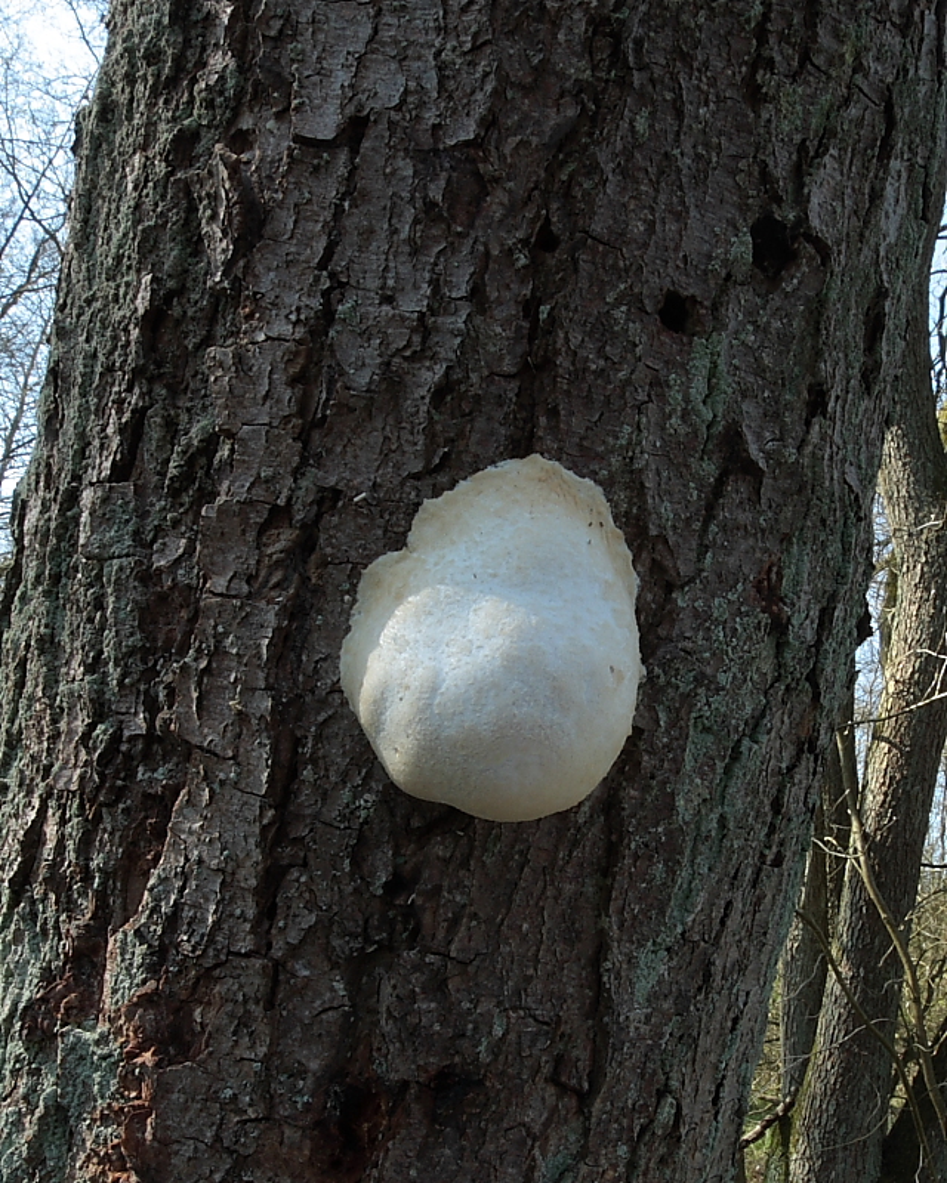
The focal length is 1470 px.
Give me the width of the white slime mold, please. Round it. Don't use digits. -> Eight centimetres.
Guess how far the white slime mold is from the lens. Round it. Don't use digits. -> Forty-two centimetres.
